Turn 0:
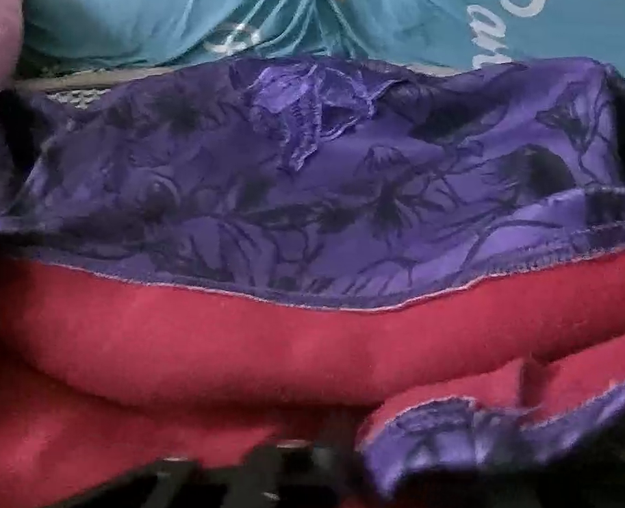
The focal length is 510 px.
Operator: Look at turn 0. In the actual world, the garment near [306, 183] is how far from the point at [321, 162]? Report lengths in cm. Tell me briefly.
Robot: ~2.1 cm
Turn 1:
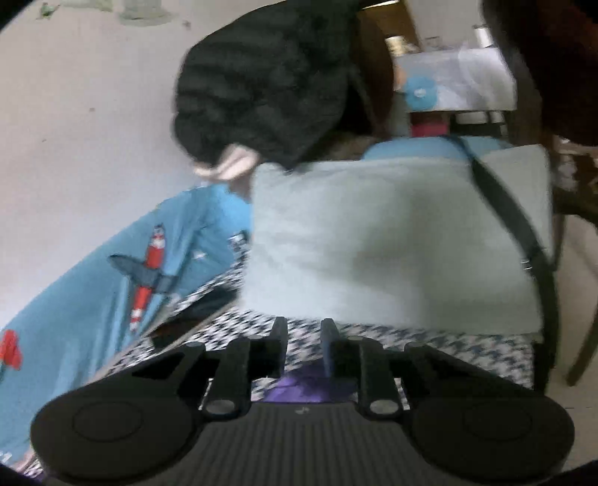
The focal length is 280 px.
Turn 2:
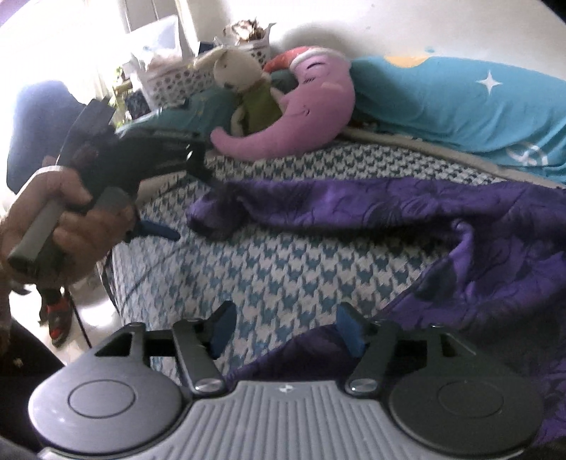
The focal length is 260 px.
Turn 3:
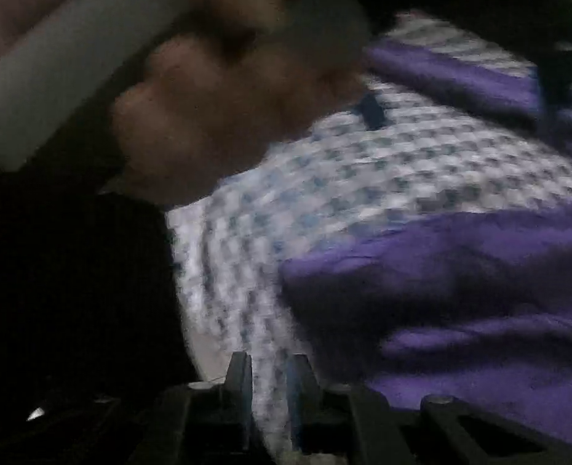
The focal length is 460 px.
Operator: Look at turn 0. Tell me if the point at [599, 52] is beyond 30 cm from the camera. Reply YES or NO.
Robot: YES.
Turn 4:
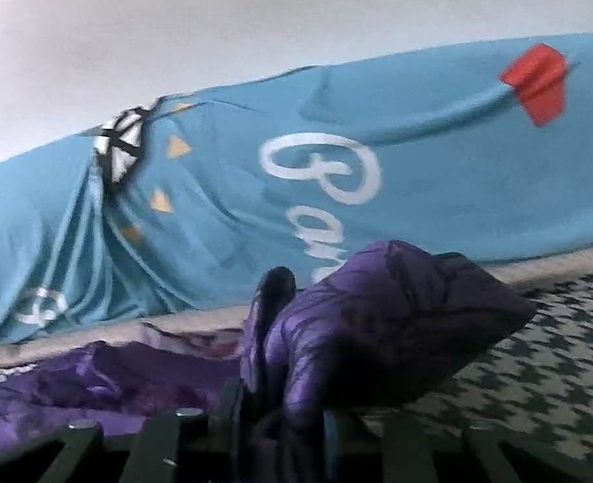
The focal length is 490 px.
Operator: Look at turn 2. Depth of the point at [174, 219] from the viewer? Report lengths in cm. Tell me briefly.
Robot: Approximately 37.9 cm.
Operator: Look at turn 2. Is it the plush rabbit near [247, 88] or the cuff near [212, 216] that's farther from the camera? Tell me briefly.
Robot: The plush rabbit, by depth.
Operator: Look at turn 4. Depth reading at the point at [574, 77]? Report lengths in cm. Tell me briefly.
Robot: Roughly 30.6 cm.
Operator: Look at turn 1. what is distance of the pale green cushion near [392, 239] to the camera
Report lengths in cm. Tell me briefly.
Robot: Depth: 29.3 cm.
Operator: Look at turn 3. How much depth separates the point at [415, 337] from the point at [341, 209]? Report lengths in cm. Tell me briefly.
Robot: 7.2 cm more distance.
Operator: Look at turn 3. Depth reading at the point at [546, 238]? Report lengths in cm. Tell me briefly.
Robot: About 20.0 cm.
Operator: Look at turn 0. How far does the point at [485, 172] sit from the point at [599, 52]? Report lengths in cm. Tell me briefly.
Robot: Approximately 24.9 cm.
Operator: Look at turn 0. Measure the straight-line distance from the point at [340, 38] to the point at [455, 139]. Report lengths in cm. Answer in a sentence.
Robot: They're about 23.8 cm apart.
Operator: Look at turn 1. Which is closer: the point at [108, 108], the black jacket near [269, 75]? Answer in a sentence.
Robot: It looks like the black jacket near [269, 75] is nearer.
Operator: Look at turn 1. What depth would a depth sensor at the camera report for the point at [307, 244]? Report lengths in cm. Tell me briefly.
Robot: Around 33.9 cm.
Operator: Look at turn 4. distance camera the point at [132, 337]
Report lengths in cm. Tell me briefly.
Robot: Estimated at 36.5 cm.
